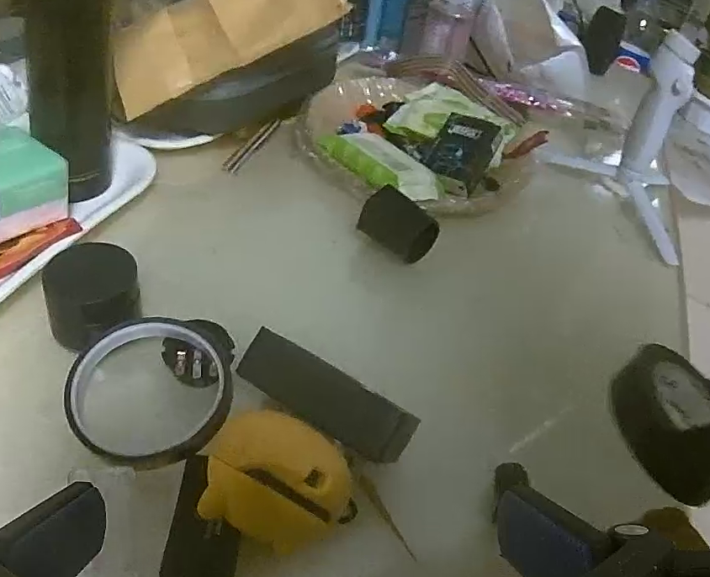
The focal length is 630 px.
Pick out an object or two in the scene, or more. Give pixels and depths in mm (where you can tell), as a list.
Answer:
- black box [325,393]: 288 mm
- white tripod [655,140]: 579 mm
- black round jar [90,290]: 327 mm
- black flask [67,47]: 375 mm
- yellow rounded gadget [277,477]: 243 mm
- black-rimmed ring [147,386]

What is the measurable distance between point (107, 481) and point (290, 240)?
23.5cm

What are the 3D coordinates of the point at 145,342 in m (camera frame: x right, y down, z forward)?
(-0.123, 0.031, 0.354)

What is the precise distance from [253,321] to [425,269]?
0.464 ft

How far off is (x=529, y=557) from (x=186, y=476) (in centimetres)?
20.4

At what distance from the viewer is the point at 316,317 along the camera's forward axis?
403mm

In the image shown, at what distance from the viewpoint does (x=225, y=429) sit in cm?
25.1

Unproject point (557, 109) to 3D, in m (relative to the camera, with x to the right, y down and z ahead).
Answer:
(0.246, -0.219, 0.712)

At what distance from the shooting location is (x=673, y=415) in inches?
8.28

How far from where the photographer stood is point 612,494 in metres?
0.33

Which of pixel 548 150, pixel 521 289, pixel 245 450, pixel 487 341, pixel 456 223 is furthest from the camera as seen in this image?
pixel 548 150

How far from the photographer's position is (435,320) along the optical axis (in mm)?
422

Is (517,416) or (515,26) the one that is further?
(515,26)

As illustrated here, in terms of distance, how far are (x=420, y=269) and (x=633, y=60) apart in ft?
3.25

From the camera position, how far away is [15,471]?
273 millimetres

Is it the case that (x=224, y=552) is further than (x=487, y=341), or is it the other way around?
(x=487, y=341)

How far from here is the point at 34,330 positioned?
0.35 metres

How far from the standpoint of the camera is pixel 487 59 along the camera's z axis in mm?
766
